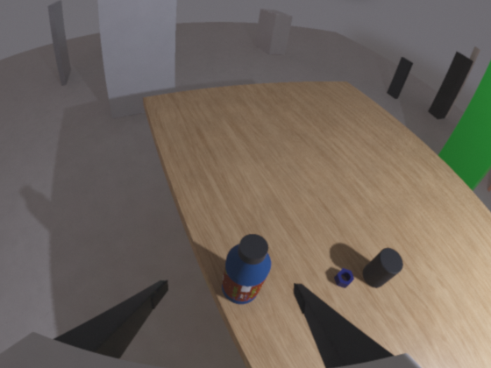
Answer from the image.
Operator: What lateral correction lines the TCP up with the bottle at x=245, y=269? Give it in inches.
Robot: 0.4 in to the right
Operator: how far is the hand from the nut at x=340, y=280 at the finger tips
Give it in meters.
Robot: 0.256 m
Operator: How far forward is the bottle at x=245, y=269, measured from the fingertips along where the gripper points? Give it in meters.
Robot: 0.103 m
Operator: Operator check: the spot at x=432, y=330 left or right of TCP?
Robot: Right
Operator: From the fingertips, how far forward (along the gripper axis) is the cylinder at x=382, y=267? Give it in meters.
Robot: 0.170 m
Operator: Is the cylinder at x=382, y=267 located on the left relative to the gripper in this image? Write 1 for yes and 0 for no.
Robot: 0
